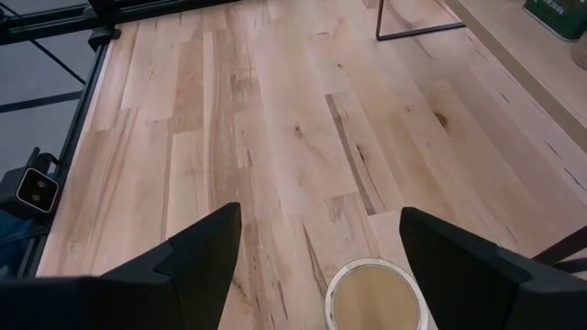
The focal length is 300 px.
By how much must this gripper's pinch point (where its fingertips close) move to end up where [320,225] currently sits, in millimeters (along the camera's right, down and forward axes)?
(18, 44, 211)

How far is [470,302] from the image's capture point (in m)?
0.07

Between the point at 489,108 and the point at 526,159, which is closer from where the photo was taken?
the point at 526,159

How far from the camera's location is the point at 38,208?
33.4cm

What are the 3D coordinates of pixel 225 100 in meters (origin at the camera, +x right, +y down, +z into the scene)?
(-0.104, -0.101, 0.446)

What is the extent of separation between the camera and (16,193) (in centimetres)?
31.4

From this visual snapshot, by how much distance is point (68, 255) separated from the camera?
1.071 feet

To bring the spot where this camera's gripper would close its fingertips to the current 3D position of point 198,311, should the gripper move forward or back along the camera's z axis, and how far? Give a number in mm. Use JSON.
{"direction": "back", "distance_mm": 39}

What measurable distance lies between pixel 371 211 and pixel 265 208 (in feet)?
0.39

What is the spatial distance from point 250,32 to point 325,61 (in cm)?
16.6

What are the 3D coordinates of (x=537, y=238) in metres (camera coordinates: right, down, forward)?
(0.241, 0.071, 0.291)

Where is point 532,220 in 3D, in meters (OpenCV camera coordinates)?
(0.245, 0.054, 0.302)

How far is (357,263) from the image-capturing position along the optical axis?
18.3 centimetres

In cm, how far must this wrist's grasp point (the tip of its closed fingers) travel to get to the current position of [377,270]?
9.3

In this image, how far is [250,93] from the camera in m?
0.45

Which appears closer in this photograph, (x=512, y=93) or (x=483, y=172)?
(x=483, y=172)

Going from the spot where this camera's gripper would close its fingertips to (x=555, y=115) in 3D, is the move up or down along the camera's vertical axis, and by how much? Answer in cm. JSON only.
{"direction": "up", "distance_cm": 5.5}

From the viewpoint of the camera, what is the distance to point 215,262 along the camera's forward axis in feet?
0.26

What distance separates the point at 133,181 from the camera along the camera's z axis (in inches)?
14.84

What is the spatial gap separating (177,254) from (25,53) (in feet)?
9.37

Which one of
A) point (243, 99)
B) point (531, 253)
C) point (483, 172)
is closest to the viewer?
point (531, 253)

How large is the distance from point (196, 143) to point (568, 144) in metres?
0.46

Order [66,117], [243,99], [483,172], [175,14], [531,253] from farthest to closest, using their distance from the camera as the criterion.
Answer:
[66,117] > [175,14] > [243,99] > [483,172] > [531,253]

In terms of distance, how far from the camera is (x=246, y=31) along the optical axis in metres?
0.55

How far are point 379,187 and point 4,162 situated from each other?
1942mm

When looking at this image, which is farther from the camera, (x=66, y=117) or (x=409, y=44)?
(x=66, y=117)

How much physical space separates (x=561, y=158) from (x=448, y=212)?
157mm
